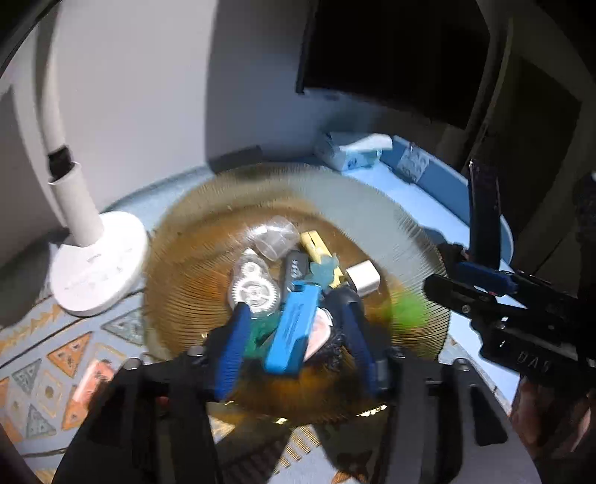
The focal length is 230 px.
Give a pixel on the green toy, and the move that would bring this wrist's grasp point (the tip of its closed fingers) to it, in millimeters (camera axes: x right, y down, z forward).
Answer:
(409, 312), offset (116, 31, 76)

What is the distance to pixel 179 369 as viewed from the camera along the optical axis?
0.068 meters

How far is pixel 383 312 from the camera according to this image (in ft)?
0.745

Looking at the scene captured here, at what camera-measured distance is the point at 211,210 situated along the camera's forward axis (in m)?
0.231

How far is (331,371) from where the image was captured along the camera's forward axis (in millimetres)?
163

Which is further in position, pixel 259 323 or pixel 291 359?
pixel 259 323

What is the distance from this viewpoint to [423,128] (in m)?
0.709

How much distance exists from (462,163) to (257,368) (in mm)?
1846

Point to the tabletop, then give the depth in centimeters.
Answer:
(417,201), 42.3 centimeters

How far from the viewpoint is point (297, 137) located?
41.6 cm

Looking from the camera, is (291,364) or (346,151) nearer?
(291,364)

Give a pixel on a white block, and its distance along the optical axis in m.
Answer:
(363, 277), 0.221 m

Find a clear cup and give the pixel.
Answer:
(273, 238)

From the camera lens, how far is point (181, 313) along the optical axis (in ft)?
0.526

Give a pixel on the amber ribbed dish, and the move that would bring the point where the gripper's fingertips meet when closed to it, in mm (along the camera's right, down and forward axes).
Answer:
(372, 208), offset (95, -84, 138)

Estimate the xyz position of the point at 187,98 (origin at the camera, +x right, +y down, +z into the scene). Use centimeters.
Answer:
(-15.0, -20.7, 24.0)

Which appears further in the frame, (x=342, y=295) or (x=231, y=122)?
(x=231, y=122)

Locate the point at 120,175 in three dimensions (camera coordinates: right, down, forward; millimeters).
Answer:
(-254, -105, 247)

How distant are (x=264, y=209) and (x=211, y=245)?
85 millimetres

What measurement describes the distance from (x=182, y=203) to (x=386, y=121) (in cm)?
60.3

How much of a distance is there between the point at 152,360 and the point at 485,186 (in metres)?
0.455

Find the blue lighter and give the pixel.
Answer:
(294, 328)

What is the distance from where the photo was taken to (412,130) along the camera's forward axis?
66.8 centimetres
